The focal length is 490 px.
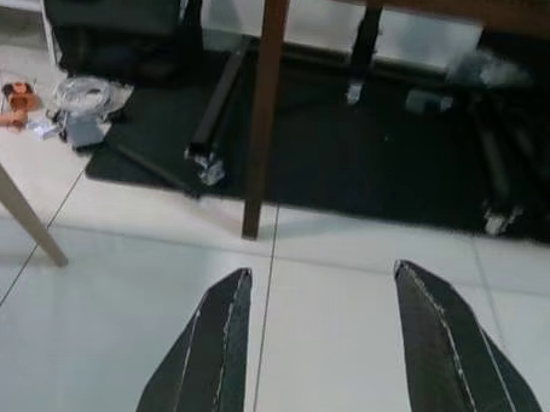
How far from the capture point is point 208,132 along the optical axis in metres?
1.233

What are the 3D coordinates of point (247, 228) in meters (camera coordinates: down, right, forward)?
(0.053, -0.063, 1.127)

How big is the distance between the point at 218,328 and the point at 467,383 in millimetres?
40

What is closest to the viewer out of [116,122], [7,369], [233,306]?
[233,306]

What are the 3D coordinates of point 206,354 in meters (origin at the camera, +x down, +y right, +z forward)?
(0.024, -0.011, 0.078)

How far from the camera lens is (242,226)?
1.129 metres

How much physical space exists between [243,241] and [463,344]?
42.29 inches

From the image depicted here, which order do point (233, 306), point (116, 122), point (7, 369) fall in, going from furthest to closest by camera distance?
1. point (116, 122)
2. point (7, 369)
3. point (233, 306)

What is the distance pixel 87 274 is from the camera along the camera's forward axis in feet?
3.347

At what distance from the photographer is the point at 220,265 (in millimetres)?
1082

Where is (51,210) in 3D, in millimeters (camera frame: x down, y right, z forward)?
(12, -513, 1140)

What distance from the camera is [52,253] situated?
0.994 metres

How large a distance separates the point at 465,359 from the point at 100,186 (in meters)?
1.240

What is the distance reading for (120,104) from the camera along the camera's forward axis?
4.879ft

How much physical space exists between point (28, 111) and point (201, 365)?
1.521 metres

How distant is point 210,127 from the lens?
1247 millimetres

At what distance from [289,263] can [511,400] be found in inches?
41.18

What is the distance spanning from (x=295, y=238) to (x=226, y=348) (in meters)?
1.099

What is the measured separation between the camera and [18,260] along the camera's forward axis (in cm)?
102.7

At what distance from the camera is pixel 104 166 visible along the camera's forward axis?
4.171 ft

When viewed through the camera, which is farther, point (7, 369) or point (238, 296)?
point (7, 369)

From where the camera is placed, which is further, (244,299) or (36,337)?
(36,337)
